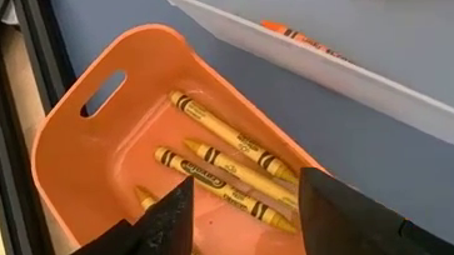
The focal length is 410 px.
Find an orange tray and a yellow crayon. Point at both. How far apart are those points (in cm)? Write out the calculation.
Orange tray: pixel (93, 161), depth: about 24.0 cm
Yellow crayon: pixel (243, 201), depth: about 21.5 cm
Offset across the image: about 8.8 cm
Depth offset = 24.0 - 21.5 = 2.5 cm
Total distance = sqrt(offset across the image^2 + depth offset^2) = sqrt(8.8^2 + 2.5^2) = 9.1 cm
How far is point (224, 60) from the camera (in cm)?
25.2
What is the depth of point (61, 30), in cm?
30.3
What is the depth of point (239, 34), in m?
0.208
